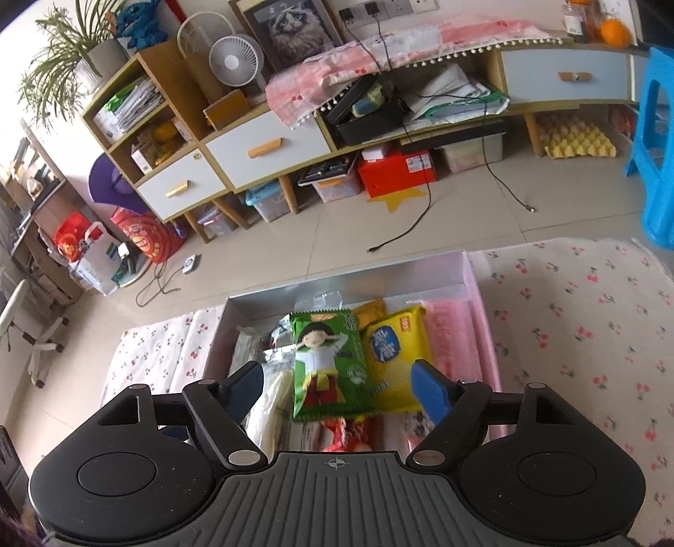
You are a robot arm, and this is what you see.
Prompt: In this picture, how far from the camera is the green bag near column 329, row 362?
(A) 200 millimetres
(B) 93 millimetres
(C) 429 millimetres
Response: A

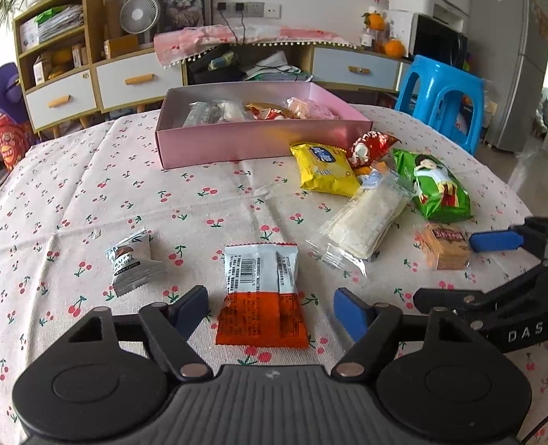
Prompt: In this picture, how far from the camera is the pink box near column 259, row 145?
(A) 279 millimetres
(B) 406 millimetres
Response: A

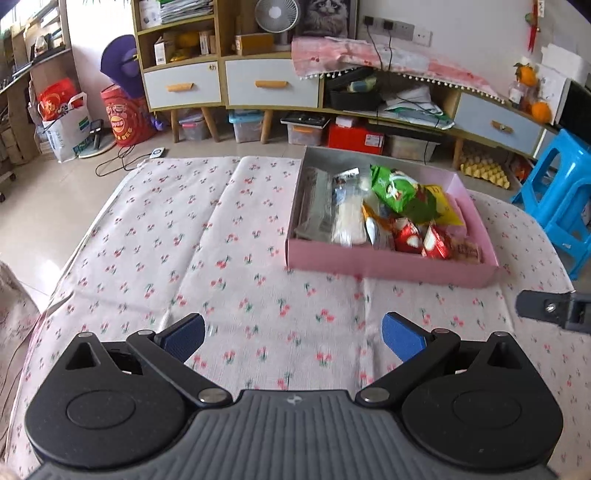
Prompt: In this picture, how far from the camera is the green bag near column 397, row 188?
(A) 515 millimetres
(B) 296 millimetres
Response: B

